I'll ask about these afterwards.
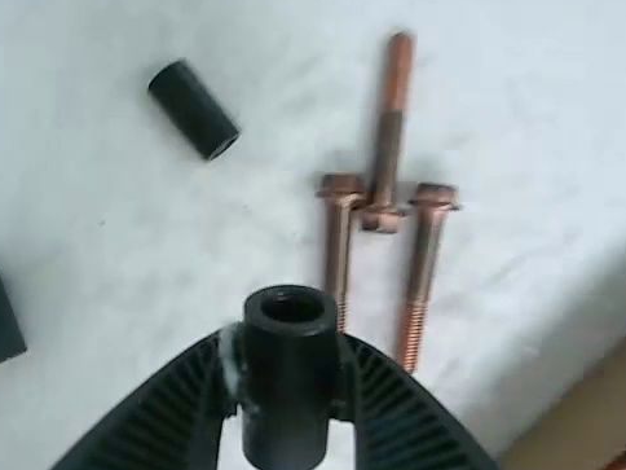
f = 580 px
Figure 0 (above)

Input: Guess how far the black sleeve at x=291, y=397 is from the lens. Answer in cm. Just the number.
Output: 11.3
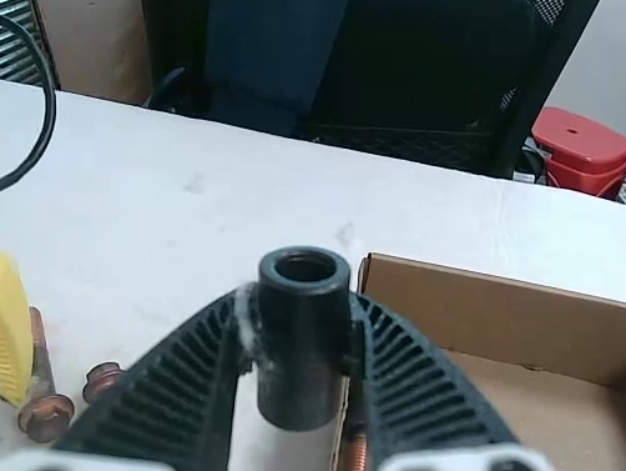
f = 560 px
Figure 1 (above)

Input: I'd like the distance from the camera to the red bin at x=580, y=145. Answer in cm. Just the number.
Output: 165.4
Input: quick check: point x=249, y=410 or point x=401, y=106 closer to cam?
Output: point x=249, y=410
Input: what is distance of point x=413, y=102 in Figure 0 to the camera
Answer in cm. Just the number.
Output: 21.4
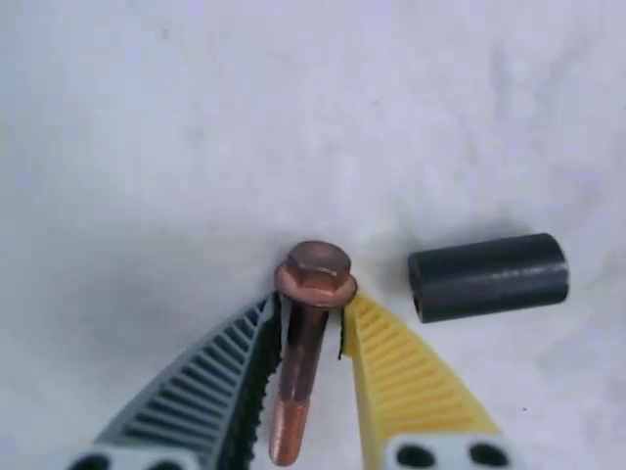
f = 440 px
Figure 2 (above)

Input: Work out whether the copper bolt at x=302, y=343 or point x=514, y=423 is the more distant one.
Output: point x=514, y=423
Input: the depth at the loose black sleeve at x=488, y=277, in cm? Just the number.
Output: 10.5
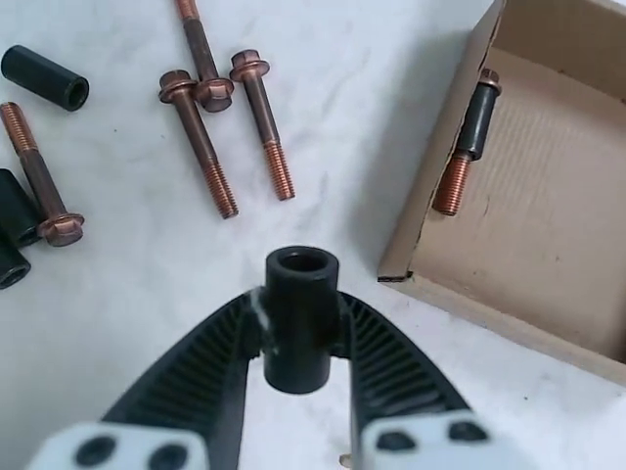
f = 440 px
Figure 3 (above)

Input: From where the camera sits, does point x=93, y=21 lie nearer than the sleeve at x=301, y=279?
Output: No
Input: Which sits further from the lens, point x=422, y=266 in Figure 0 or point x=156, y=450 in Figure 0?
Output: point x=422, y=266 in Figure 0
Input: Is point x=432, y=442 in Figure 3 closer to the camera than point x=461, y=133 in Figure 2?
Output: Yes
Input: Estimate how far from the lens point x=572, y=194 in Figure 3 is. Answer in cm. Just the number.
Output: 23.5
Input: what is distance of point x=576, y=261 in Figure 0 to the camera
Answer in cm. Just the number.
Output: 22.6
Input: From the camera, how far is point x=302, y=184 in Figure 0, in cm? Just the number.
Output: 21.4
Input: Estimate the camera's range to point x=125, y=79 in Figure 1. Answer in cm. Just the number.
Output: 172.7
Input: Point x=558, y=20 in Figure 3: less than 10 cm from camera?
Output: No
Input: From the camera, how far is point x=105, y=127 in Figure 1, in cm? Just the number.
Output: 45.3
